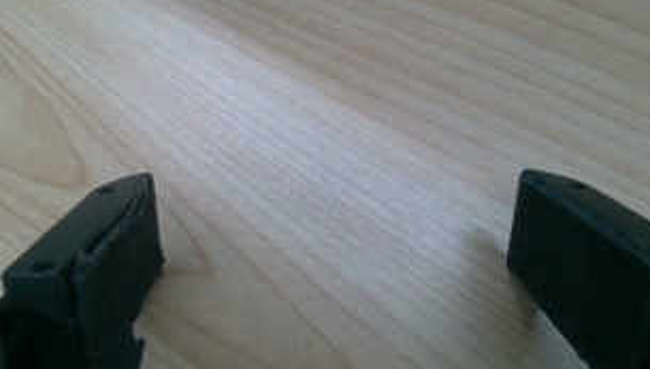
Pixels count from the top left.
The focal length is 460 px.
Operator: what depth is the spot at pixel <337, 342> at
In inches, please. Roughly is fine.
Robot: 4 inches
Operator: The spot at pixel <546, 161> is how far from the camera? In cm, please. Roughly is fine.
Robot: 12 centimeters
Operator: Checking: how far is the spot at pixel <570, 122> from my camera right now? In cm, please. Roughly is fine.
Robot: 13 centimeters
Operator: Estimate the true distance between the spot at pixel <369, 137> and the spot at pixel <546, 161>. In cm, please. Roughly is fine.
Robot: 5 centimeters
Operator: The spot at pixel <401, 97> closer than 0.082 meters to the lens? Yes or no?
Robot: no
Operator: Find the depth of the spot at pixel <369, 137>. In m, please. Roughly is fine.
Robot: 0.12 meters
